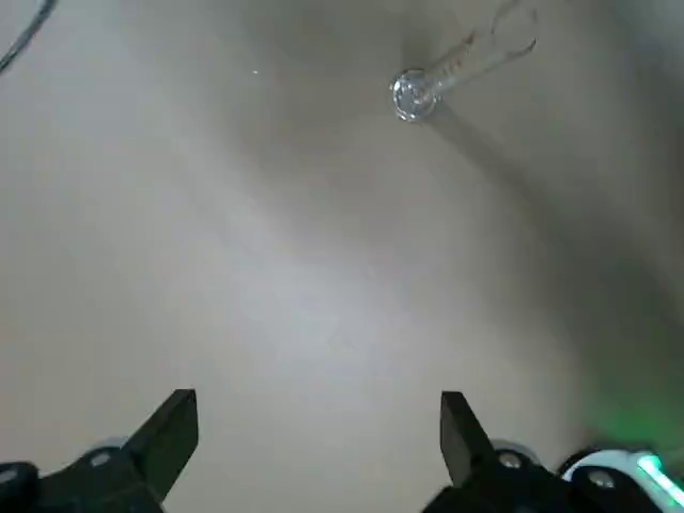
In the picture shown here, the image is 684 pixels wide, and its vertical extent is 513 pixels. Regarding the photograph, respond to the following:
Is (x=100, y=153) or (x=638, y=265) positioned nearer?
(x=100, y=153)

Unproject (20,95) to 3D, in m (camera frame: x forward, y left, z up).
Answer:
(0.427, 0.335, 0.173)

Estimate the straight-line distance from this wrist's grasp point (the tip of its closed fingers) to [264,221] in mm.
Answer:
354

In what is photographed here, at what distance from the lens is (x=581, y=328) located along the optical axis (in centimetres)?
57.0

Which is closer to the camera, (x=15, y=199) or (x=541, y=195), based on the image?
(x=15, y=199)

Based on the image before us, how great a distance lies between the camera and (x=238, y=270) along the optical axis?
1.621 feet

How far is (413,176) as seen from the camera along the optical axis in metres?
0.50

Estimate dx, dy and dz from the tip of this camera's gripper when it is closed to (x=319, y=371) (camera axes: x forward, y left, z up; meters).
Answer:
(0.379, 0.024, -0.090)

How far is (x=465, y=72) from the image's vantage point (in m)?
0.41

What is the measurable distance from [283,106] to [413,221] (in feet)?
0.66

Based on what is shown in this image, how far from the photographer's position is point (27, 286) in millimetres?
466

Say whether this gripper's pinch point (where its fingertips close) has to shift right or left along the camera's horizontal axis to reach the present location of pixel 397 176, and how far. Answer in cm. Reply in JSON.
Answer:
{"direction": "right", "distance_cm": 7.1}

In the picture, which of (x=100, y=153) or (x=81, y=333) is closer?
(x=100, y=153)

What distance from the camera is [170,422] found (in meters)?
0.12

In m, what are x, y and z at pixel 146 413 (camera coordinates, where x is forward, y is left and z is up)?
(0.516, 0.247, -0.189)

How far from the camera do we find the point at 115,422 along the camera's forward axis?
1.686 feet

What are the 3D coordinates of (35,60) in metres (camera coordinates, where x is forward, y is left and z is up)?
(0.422, 0.316, 0.207)

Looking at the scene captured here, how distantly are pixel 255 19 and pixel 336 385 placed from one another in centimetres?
44.0

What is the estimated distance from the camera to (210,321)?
1.648 ft

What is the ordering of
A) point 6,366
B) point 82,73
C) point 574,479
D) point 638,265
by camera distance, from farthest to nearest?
point 638,265, point 6,366, point 82,73, point 574,479

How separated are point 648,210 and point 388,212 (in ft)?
1.16

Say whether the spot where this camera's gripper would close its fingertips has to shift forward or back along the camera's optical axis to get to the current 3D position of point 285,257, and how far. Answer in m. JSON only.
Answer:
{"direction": "forward", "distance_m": 0.342}

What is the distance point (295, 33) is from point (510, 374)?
50.9 centimetres

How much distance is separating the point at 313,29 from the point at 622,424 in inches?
27.19

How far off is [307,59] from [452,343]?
391mm

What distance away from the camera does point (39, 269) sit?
1.523ft

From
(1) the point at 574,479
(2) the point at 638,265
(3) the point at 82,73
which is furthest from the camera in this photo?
(2) the point at 638,265
